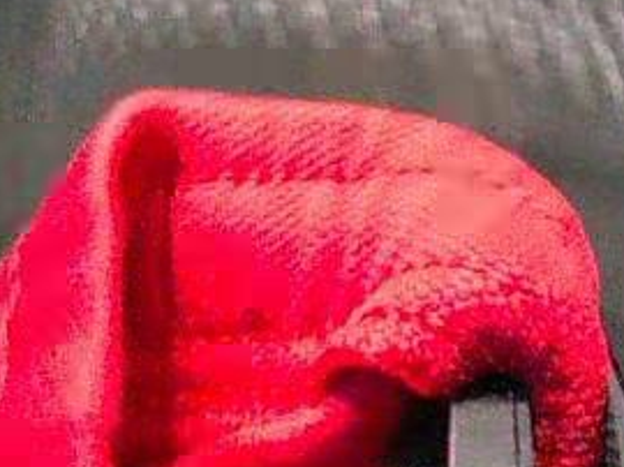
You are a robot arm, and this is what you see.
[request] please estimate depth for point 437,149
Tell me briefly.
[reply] I'd say 10.2 cm.
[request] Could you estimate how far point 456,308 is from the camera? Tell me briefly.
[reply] Roughly 7.7 cm.
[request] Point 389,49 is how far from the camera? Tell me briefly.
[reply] It's 32.7 cm away.
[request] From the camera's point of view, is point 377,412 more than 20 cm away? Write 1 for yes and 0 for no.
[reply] 0
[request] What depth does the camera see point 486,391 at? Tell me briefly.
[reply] Somewhere near 8.0 cm.
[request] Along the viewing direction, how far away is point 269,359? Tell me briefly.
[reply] I'd estimate 9.9 cm.
